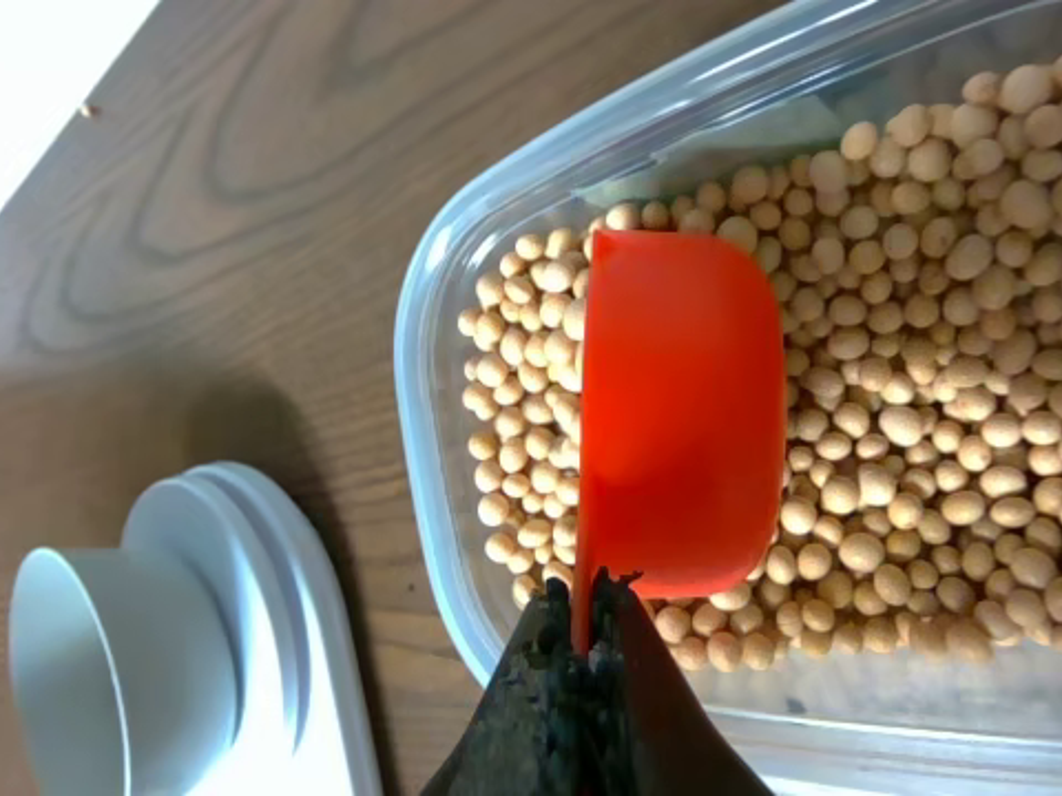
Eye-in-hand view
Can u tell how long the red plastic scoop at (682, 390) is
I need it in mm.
58
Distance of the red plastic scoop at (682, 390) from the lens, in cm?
10.9
